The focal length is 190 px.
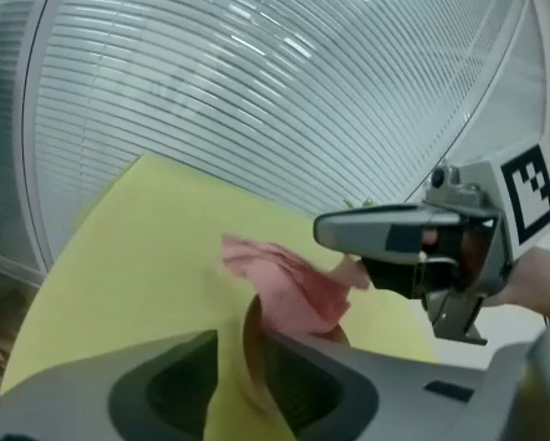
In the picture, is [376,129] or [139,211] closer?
[139,211]

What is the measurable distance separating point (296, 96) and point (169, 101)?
251mm

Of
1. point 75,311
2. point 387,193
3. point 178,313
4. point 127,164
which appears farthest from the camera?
point 387,193

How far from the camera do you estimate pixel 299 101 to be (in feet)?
1.21

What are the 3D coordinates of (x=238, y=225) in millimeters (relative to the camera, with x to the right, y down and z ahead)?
(-58, 8, 297)

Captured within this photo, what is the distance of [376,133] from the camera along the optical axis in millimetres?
455

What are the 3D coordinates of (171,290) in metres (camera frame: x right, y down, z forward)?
(-0.090, 0.061, 0.142)

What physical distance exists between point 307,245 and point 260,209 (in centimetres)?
12.5

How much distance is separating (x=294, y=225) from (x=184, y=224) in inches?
10.84

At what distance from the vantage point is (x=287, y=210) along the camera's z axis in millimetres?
491

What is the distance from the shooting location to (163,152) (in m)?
0.34

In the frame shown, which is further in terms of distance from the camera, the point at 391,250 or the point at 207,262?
the point at 207,262

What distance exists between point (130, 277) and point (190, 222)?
116 millimetres

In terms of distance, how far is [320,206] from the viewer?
554 mm

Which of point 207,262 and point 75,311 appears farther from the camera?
point 207,262

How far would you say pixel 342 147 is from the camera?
457 millimetres

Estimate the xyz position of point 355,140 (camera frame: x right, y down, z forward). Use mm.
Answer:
(206, -201, 455)

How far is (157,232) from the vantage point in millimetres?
180

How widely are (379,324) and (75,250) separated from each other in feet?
1.54

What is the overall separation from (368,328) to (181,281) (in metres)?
0.32

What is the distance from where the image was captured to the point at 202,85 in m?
0.30

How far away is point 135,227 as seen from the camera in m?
0.17

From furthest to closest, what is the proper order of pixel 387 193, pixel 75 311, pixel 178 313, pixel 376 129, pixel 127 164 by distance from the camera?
1. pixel 387 193
2. pixel 376 129
3. pixel 127 164
4. pixel 178 313
5. pixel 75 311
